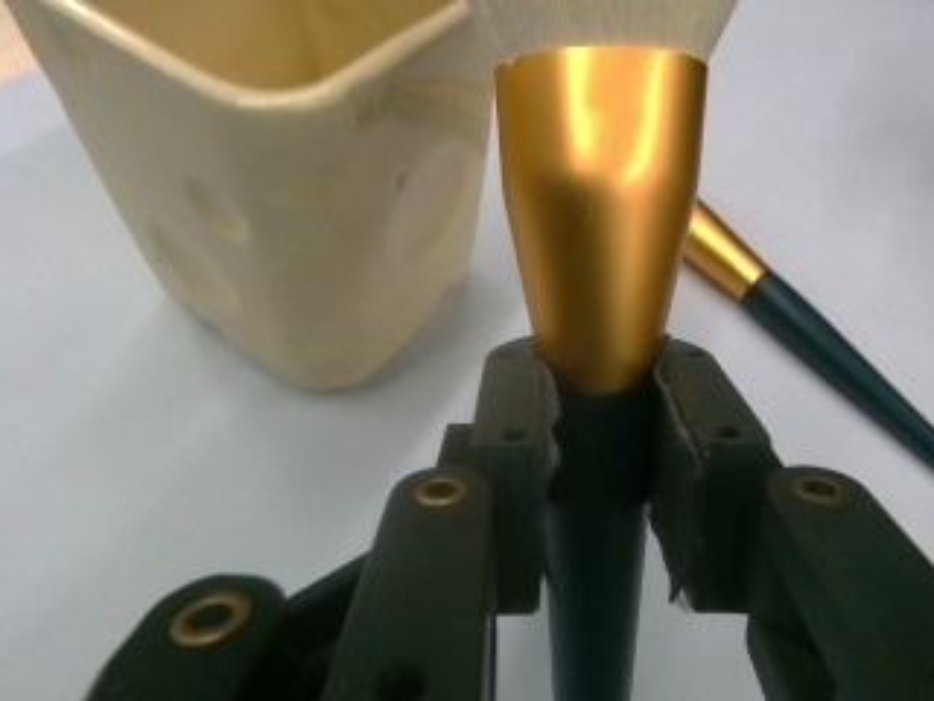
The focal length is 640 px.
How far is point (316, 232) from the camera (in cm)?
13.3
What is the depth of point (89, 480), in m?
0.172
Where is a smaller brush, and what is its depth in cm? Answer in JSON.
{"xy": [722, 255], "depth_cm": 24.1}
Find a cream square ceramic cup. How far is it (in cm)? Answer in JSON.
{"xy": [281, 118], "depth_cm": 10.8}
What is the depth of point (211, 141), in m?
0.115
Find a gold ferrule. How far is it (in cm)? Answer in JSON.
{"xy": [599, 106], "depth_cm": 7.3}
